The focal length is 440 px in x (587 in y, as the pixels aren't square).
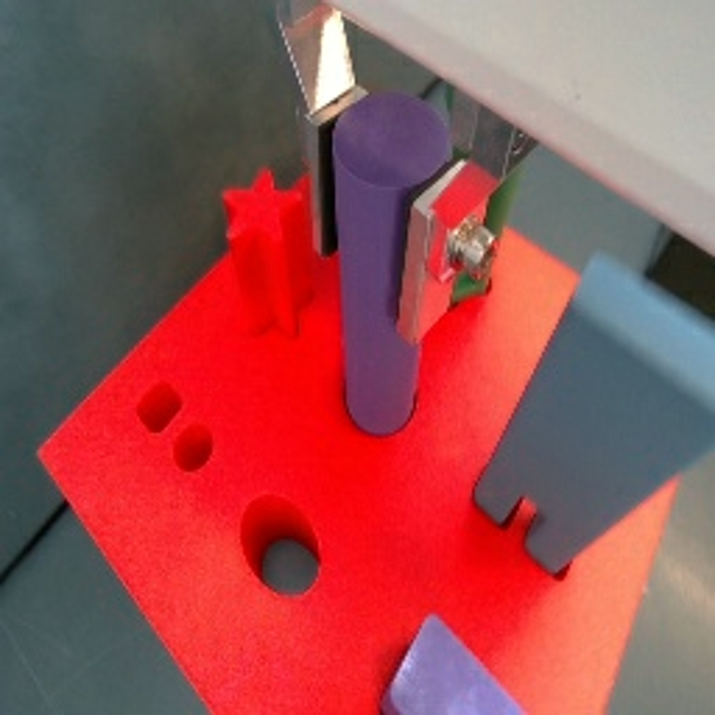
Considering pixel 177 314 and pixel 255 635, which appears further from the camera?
pixel 177 314

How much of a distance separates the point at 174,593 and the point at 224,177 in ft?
0.615

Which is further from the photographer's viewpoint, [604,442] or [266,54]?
[266,54]

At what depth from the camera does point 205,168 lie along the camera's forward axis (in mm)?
267

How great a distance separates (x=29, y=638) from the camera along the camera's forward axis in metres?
0.210

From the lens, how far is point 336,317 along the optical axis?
22.6 centimetres

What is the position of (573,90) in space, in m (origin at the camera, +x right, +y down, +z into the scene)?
(0.031, -0.028, 0.060)

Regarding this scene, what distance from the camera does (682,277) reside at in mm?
276

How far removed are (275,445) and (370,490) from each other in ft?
0.148

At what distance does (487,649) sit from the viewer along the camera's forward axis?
162 millimetres

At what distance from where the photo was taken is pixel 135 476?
190 millimetres

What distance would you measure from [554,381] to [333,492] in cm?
10.0

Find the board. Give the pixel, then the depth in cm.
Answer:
(196, 518), 18.3 cm

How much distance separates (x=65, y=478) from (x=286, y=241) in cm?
12.4

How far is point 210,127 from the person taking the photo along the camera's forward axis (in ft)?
0.879

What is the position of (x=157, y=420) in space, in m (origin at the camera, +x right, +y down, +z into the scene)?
(-0.096, 0.023, 0.219)

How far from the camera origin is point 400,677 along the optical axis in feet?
0.378

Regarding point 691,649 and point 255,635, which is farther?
point 691,649
